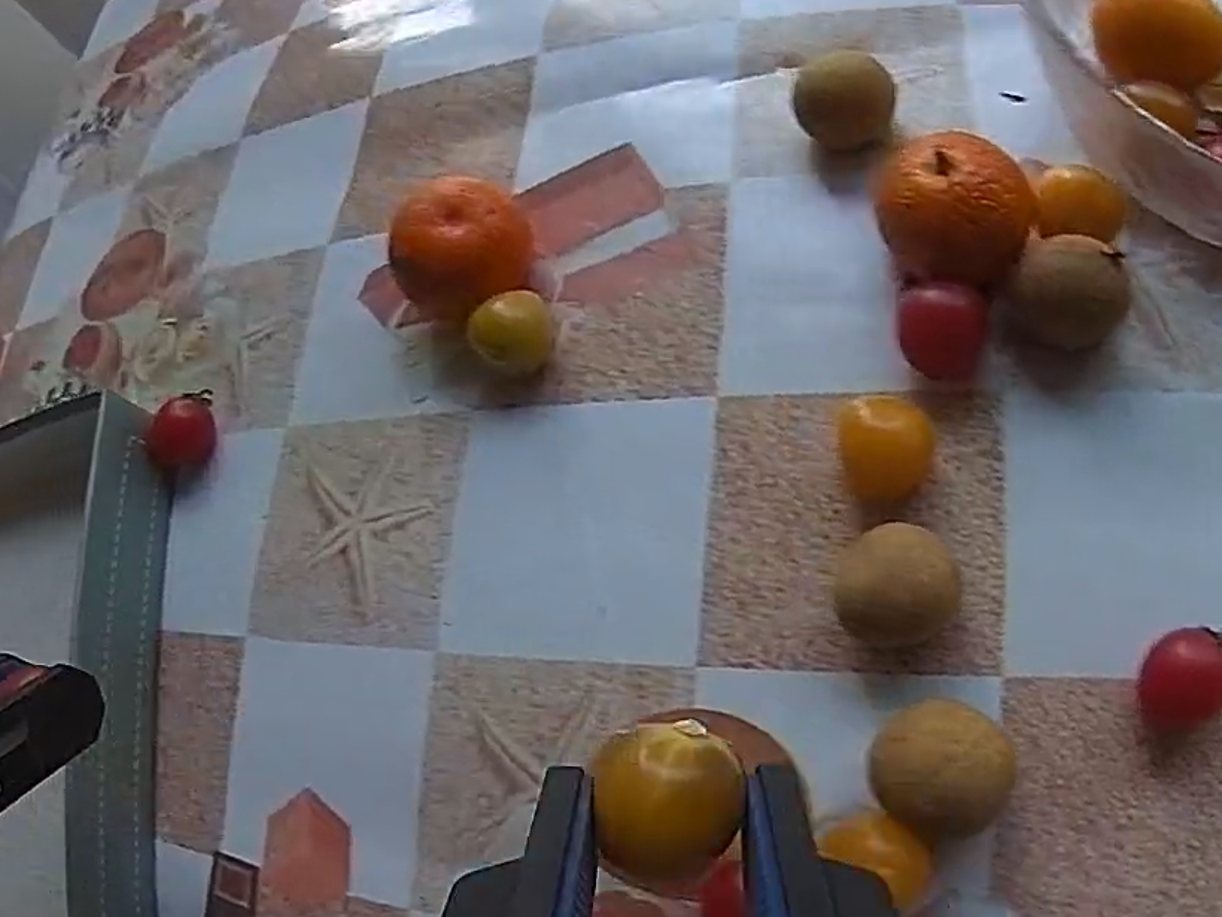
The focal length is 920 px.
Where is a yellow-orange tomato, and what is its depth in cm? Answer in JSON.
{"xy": [669, 798], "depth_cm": 10.7}
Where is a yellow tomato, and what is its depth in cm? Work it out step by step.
Pixel: (511, 333)
Edges: (486, 301), (546, 370)
Apparent size = sqrt((546 - 486)^2 + (370 - 301)^2) = 91 px
Actual size: about 2.3 cm
Distance from the camera = focal length * actual size / apparent size = 920 * 2.3 / 91 = 23.3 cm
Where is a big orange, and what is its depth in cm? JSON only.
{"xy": [955, 208], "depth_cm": 17.6}
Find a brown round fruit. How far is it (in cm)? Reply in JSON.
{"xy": [939, 770], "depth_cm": 15.6}
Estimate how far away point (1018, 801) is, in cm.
17.1
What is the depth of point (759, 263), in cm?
21.8
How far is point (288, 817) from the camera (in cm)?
22.2
